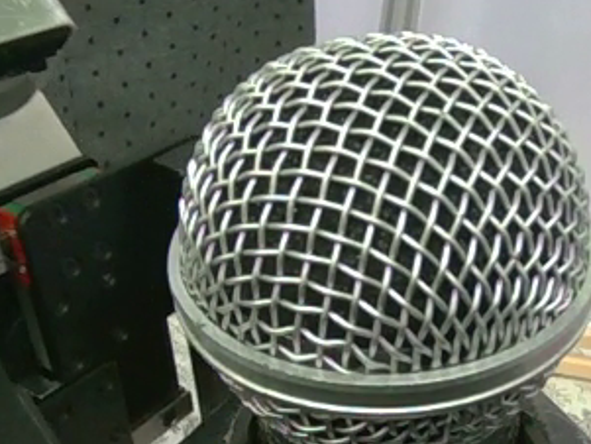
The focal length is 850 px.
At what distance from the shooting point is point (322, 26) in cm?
92.2

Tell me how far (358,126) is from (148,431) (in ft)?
0.62

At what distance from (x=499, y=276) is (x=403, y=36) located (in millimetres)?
34

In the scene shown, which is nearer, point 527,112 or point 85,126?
point 527,112

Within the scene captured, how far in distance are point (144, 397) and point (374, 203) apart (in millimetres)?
180

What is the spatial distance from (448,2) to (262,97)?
85.1cm

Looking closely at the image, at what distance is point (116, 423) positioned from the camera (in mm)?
241

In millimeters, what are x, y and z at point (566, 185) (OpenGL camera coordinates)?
(31, 4, -96)

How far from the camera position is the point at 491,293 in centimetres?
8.9

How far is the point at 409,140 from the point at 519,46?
790 mm

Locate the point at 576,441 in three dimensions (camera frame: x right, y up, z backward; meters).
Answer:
(0.037, -0.029, -0.107)

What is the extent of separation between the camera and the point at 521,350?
0.09 metres

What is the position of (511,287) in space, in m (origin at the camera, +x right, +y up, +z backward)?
(0.024, -0.007, -0.091)

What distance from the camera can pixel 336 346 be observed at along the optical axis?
0.292 ft

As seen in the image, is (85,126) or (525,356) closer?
(525,356)

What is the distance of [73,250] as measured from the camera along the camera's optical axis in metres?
0.21

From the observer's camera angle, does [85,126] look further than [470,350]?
Yes

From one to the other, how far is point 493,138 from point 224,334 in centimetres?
3.7

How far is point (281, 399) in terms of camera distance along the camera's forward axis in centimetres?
9.3

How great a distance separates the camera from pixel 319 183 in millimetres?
92

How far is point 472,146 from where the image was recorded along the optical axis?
0.09 meters
